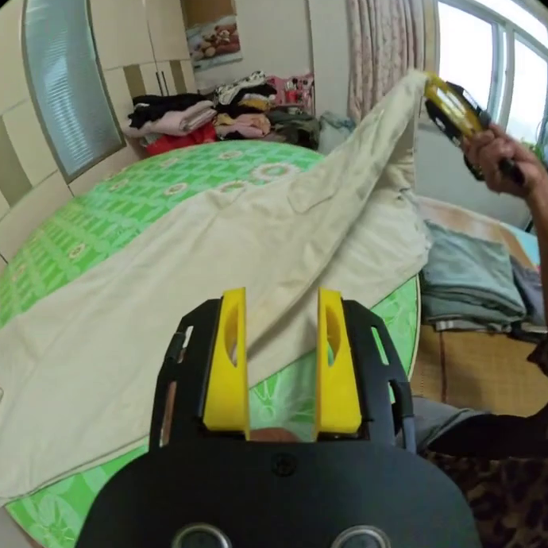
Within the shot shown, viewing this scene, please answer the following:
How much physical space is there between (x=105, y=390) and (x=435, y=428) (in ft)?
1.762

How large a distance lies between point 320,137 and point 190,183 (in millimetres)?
1486

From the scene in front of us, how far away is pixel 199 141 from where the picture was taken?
4.664 ft

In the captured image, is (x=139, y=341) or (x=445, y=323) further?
(x=445, y=323)

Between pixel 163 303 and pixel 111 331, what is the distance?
8.7 centimetres

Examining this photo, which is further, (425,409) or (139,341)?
(425,409)

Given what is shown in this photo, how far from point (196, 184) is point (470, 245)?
0.937 metres

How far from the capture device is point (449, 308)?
555 millimetres

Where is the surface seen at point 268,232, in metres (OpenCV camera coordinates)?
(-0.009, -0.064, 0.343)

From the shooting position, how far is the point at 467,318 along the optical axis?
54.7cm

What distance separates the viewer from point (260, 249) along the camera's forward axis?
0.322 m

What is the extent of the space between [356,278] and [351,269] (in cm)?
1.3

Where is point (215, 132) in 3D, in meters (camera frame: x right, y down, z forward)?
(-0.466, -1.156, 1.587)

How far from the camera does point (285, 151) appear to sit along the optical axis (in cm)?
68.9

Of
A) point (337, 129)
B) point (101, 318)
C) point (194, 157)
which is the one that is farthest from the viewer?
point (337, 129)

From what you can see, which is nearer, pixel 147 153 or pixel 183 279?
pixel 183 279

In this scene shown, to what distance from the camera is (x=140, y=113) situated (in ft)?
3.441

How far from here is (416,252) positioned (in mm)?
304

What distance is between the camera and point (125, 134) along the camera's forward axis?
3.811ft

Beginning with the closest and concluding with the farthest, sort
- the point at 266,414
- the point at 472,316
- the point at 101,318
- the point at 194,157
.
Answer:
1. the point at 266,414
2. the point at 101,318
3. the point at 472,316
4. the point at 194,157

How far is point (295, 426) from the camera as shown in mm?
175

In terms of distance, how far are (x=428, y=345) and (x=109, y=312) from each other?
81.2cm

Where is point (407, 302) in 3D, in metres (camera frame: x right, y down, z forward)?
(0.174, 0.035, 0.261)
